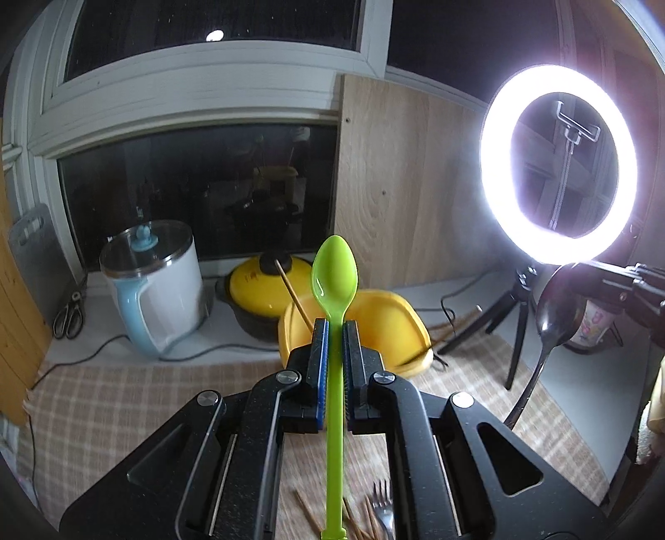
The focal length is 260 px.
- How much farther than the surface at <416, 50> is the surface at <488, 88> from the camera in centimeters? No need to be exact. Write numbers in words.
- nine centimetres
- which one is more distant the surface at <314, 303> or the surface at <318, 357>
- the surface at <314, 303>
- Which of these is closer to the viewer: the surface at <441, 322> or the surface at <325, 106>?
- the surface at <325, 106>
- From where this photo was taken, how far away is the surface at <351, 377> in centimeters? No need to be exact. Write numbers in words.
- eight centimetres
